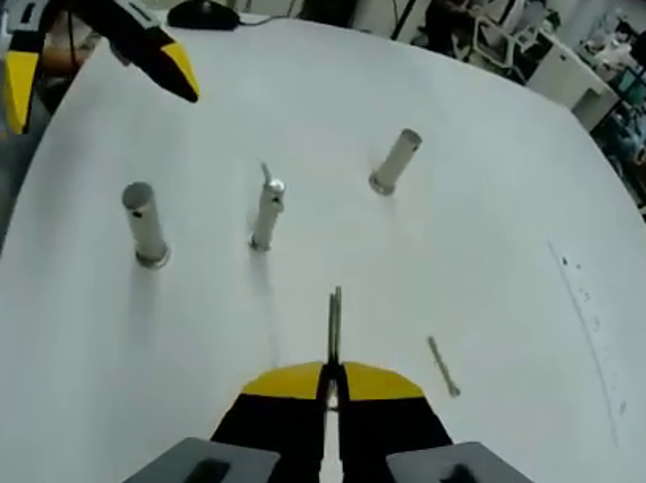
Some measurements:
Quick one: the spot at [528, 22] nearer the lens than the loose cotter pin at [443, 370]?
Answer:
no
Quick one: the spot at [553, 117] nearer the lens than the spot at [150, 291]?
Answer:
no
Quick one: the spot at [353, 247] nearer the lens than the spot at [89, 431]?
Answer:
no
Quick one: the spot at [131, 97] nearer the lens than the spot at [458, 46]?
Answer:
yes
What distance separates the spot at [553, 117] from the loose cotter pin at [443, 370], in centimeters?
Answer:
75.7 cm
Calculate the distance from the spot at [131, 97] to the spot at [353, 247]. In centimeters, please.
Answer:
26.9 cm
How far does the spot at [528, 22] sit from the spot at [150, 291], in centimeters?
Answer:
277.3 cm
